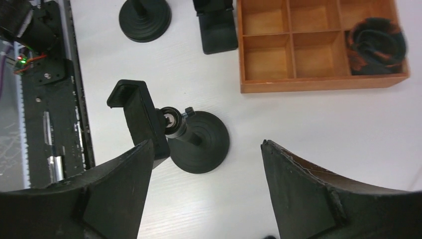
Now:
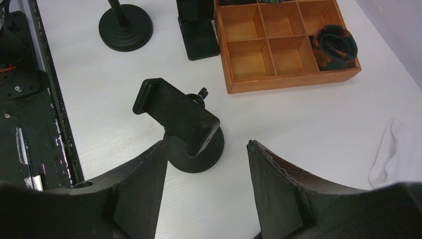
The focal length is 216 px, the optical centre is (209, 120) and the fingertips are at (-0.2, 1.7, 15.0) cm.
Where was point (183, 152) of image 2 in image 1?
[185, 151]
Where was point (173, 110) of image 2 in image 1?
[137, 120]
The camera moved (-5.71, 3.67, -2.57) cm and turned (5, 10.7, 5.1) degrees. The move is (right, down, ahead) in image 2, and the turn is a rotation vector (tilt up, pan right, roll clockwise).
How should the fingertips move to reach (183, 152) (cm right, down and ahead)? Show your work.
Match in image 1: (185, 151)
Lens distortion: small
Corrected for the turn = (185, 151) rotated by (-5, -10.7, -5.1) degrees = (146, 176)
Parallax in x = 146 - 183 = -37 px
Pixels from centre = 146 - 209 = -63 px
Depth = (focal length · move right - pixels from centre · move ahead) / parallax = (216 · (-5.71) - (-63) · (-2.57)) / (-37) = (-1233.36 - 161.91) / (-37) = -1395.27 / (-37) = 37.7 cm
Right of the camera = (x - centre x) · depth / focal length = (183 - 209) · 37.7 / 216 = -4.5 cm
Down from the camera = (y - centre y) · depth / focal length = (152 - 120) · 37.7 / 216 = 5.6 cm
Offset = (right, down, depth) - fingertips = (-4.5, 5.6, 37.7) - (-0.2, 1.7, 15.0) = (-4.3, 3.9, 22.7) cm
Between the fingers? no
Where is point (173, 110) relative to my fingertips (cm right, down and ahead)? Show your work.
Match in image 1: (137, 120)
Lens distortion: small
Corrected for the turn = (137, 120) rotated by (-5, -10.7, -5.1) degrees = (89, 149)
Parallax in x = 89 - 173 = -84 px
Pixels from centre = 89 - 209 = -120 px
Depth = (focal length · move right - pixels from centre · move ahead) / parallax = (216 · (-5.71) - (-120) · (-2.57)) / (-84) = (-1233.36 - 308.4) / (-84) = -1541.76 / (-84) = 18.4 cm
Right of the camera = (x - centre x) · depth / focal length = (173 - 209) · 18.4 / 216 = -3.1 cm
Down from the camera = (y - centre y) · depth / focal length = (110 - 120) · 18.4 / 216 = -0.9 cm
Offset = (right, down, depth) - fingertips = (-3.1, -0.9, 18.4) - (-0.2, 1.7, 15.0) = (-2.9, -2.6, 3.4) cm
Between the fingers? no
